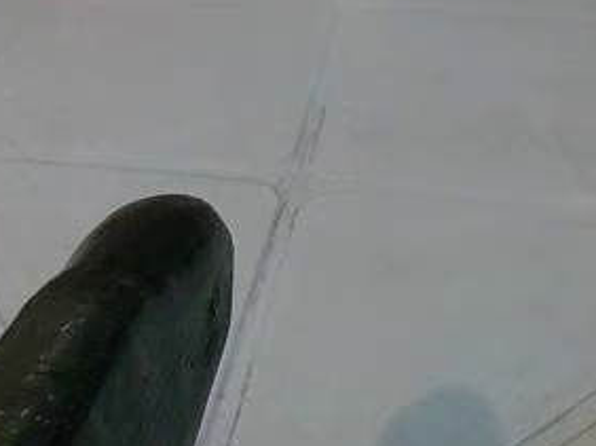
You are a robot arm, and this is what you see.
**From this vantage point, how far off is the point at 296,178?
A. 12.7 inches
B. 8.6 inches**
B

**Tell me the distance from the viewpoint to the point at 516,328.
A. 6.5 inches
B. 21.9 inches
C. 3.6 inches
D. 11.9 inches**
A

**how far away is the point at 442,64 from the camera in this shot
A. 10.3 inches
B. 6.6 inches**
A

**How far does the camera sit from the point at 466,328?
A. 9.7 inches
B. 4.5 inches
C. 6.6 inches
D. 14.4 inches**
C

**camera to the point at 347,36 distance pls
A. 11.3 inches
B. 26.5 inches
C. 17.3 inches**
A

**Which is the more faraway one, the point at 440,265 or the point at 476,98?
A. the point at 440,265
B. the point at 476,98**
B

